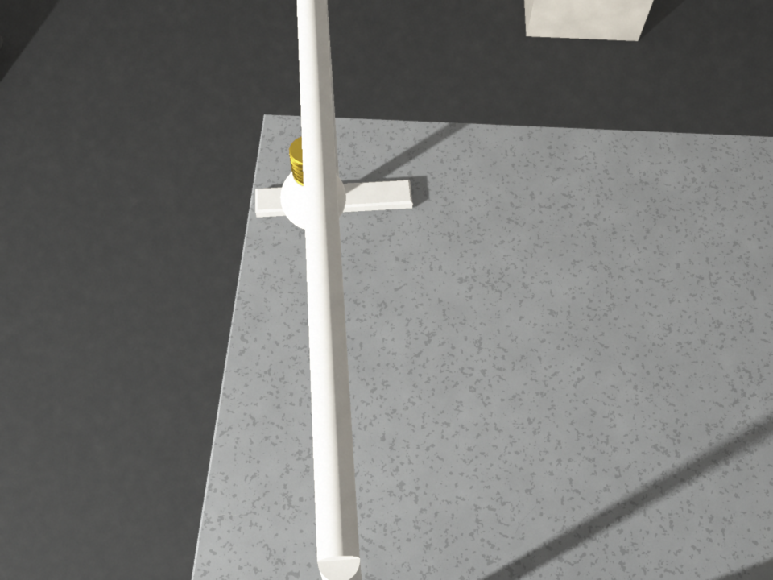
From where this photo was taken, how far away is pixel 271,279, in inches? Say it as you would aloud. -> Thirty-one inches
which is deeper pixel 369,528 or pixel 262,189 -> Pixel 262,189
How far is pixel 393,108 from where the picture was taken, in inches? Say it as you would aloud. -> Eighty-three inches
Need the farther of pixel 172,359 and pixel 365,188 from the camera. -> Pixel 172,359
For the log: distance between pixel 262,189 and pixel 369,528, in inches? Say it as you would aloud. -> Fourteen inches
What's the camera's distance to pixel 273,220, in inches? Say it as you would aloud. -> Thirty-two inches
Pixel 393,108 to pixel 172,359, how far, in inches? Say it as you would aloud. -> Thirty-five inches
